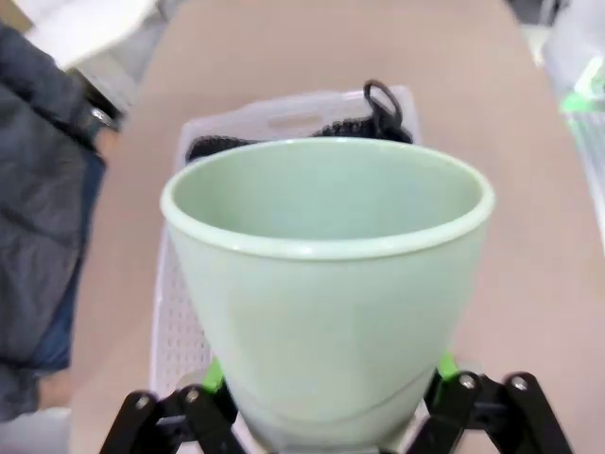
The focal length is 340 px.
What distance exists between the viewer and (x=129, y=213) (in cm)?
38.3

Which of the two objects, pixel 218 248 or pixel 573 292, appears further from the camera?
pixel 573 292

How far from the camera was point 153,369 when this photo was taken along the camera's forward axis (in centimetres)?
30.1

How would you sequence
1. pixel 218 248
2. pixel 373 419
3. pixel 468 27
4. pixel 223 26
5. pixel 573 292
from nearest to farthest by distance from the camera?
pixel 218 248 < pixel 373 419 < pixel 573 292 < pixel 468 27 < pixel 223 26

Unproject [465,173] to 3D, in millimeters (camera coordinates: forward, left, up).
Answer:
(87, -44, 20)

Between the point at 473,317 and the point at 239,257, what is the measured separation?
0.863ft

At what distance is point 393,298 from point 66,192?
0.452 metres

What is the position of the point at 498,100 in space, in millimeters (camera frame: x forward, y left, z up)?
(324, -215, 163)

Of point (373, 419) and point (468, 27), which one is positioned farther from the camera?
point (468, 27)

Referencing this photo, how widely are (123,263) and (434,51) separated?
1.518 feet

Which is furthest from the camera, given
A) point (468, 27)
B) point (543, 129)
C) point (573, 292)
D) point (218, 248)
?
point (468, 27)

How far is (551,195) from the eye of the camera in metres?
0.278

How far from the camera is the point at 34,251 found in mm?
308

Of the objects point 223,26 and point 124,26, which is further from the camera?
point 124,26

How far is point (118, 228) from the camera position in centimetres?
38.0

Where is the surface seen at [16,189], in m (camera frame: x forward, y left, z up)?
(0.287, 0.339, 0.062)

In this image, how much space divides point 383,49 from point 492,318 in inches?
13.44

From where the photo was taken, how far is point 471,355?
254 mm

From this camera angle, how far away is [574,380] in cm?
22.1

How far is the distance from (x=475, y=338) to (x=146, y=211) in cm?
37.6

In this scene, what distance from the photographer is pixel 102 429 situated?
304mm

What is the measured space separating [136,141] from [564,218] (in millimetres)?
530

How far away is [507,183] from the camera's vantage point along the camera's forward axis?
293 mm
